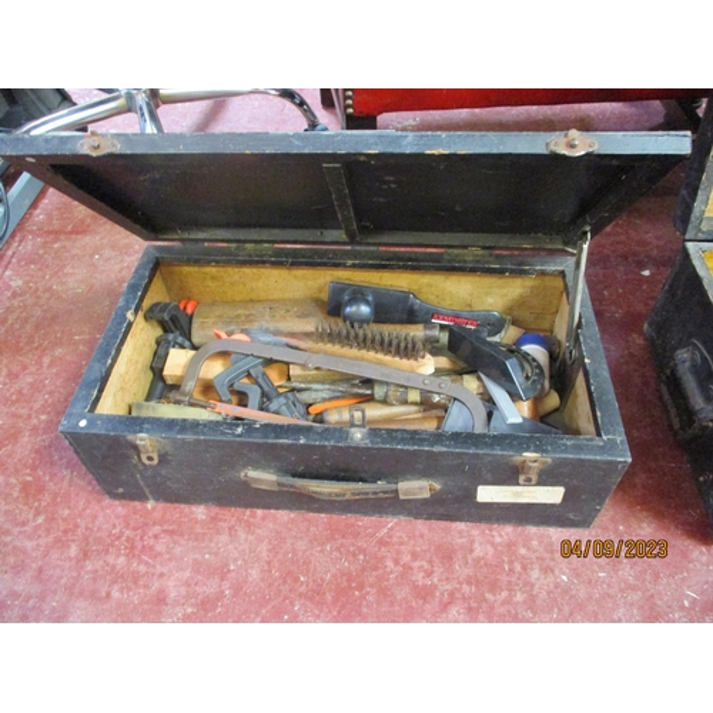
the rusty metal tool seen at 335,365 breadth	0.3 ft
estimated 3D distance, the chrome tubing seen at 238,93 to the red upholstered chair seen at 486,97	1.5 ft
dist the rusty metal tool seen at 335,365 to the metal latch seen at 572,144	1.3 ft
